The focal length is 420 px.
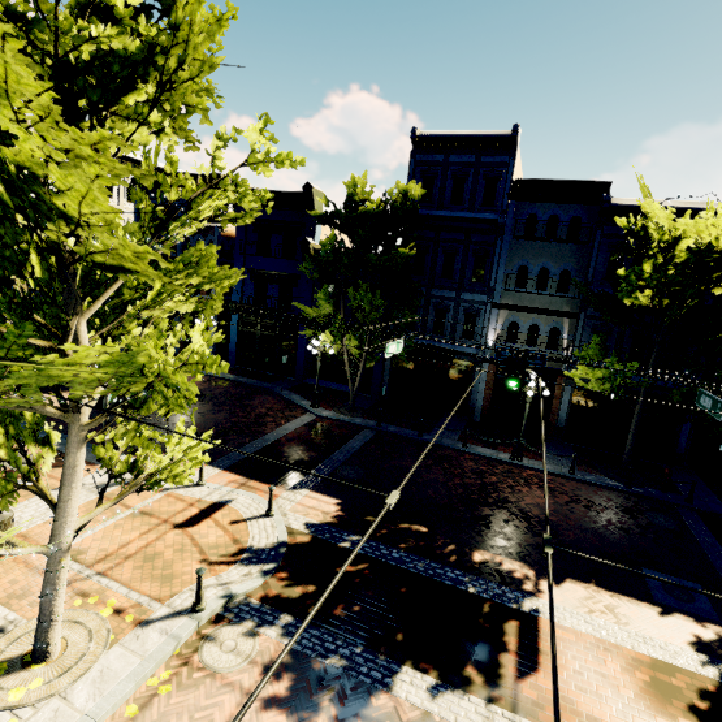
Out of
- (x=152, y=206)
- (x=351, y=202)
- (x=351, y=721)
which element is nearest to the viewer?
(x=152, y=206)

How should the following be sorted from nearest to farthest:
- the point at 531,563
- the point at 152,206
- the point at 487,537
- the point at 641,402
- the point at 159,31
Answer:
the point at 159,31
the point at 152,206
the point at 531,563
the point at 487,537
the point at 641,402

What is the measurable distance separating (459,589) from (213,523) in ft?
21.4

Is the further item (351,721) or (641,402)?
(641,402)

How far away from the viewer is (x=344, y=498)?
13.3 meters

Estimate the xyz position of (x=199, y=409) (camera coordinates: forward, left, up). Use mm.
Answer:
(19731, 7412, -2171)

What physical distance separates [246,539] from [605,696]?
824cm

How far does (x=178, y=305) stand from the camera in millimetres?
6088

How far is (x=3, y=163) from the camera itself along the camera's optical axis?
3716 mm

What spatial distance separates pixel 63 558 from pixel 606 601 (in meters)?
11.3

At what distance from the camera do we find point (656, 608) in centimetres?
988

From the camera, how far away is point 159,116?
4725mm

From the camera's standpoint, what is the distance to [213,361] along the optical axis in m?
4.78

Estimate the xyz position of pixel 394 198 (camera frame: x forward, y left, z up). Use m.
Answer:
(17.83, -1.51, 7.13)

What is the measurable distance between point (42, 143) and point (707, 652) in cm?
1376

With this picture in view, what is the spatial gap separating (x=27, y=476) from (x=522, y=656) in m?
9.27

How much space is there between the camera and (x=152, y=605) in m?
8.58

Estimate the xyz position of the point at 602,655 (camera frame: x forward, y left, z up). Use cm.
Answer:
(846, -493, -594)

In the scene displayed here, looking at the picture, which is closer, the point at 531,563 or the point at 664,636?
the point at 664,636

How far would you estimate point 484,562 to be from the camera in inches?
431

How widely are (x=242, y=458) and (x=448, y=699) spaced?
10100 millimetres

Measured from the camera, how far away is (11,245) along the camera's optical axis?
4222mm

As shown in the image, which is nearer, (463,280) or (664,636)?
(664,636)
